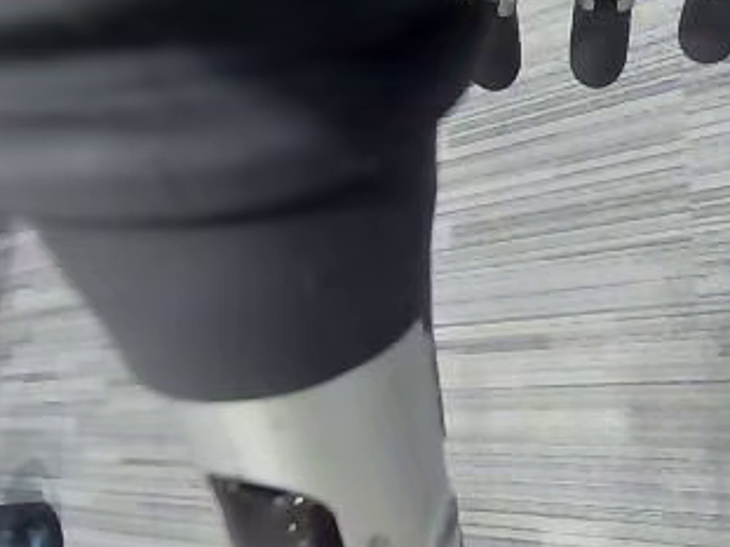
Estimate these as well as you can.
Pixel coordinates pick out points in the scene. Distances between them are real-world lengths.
The straight-line distance between the spot at pixel (606, 188) and the spot at pixel (400, 186) is 633 millimetres.
Out of the spot at pixel (512, 275) and the spot at pixel (24, 442), the one further from the camera is the spot at pixel (24, 442).
The estimated depth of the spot at pixel (548, 254) from the camera is 685 millimetres.
The scene depth at the spot at pixel (400, 186) is 59 millimetres.
When the spot at pixel (618, 29) and the spot at pixel (557, 440) are compared by camera distance, the farther is the spot at pixel (557, 440).
